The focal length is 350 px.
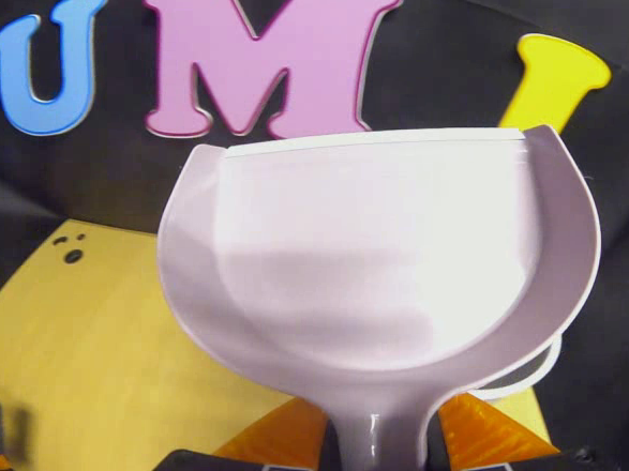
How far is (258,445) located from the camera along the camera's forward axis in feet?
0.29

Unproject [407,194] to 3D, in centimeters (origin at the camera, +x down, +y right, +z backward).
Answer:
(-2.3, 4.6, -16.4)

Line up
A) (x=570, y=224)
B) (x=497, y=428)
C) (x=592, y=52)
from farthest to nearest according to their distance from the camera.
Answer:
(x=592, y=52) > (x=570, y=224) > (x=497, y=428)

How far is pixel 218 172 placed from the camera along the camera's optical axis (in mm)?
195

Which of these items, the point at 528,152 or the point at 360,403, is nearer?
the point at 360,403

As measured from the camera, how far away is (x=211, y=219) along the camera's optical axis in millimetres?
183

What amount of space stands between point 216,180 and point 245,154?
0.02m

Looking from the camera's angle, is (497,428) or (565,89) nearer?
(497,428)

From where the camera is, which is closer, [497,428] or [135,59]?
[497,428]

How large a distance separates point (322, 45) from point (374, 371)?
300mm

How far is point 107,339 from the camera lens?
0.40 m

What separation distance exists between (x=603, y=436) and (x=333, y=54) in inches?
36.99

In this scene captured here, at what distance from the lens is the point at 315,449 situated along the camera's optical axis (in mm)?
87

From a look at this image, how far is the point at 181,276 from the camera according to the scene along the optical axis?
0.488 feet

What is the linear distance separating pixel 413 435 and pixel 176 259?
5.04 inches

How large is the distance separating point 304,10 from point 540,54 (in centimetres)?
25.9

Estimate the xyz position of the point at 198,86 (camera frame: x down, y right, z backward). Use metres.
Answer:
(-0.171, -0.127, -0.312)

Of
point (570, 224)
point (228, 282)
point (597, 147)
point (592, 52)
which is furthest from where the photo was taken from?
point (597, 147)

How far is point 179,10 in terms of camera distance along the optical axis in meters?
0.23

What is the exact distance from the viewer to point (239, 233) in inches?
7.14

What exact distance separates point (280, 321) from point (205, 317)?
37mm

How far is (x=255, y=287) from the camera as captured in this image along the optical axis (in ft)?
0.56

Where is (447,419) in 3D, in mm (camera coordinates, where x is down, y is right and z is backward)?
(72, 42, -95)
